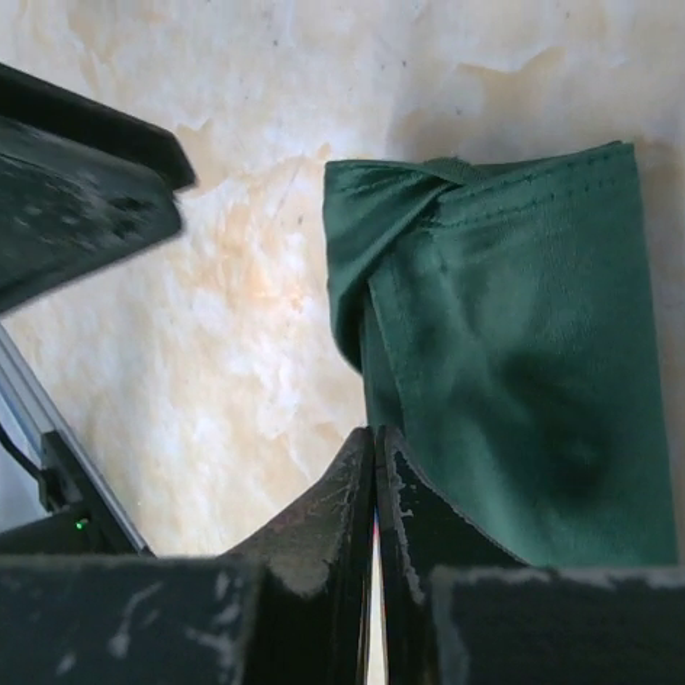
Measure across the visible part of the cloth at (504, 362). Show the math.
True span ~ 6.6 cm
Edges: (363, 376), (654, 348)
Apparent span = sqrt((654 - 363)**2 + (376 - 348)**2) = 292 px
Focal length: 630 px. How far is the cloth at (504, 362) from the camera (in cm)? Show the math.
Depth = focal length * true span / apparent span = 630 * 6.6 / 292 = 14.2 cm
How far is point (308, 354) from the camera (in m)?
0.22
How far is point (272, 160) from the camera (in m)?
0.22
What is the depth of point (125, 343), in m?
0.34
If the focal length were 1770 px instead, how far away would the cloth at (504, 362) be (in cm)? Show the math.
Depth = focal length * true span / apparent span = 1770 * 6.6 / 292 = 40.0 cm
